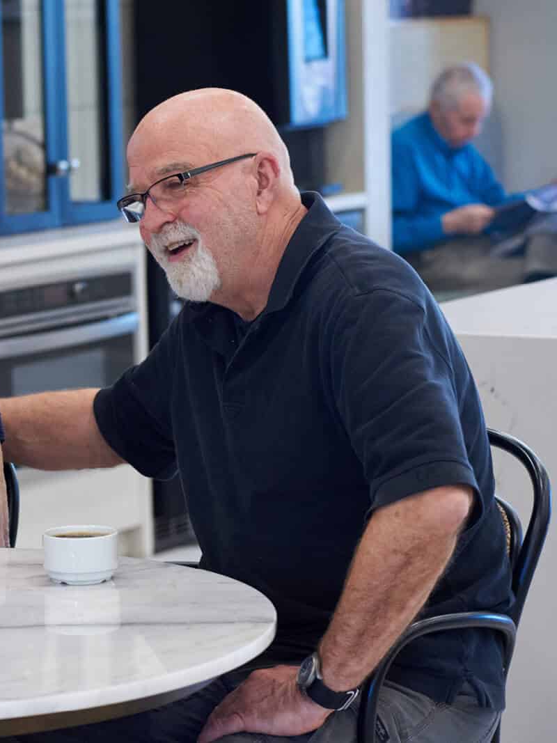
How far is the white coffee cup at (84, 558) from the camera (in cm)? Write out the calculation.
Edge pixels: (43, 555), (118, 555)
Actual span ~ 8.0 cm
Span in pixels = 118 - 43 = 75 px
Focal length ~ 3190 px
Distance from the camera = focal length * actual span / span in pixels = 3190 * 8.0 / 75 = 340.3 cm
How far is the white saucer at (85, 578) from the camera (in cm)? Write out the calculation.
Edge pixels: (49, 578), (112, 577)
Actual span ~ 6.9 cm
Span in pixels = sqrt((112 - 49)**2 + (578 - 577)**2) = 63 px
Distance from the camera = focal length * actual span / span in pixels = 3190 * 6.9 / 63 = 349.4 cm
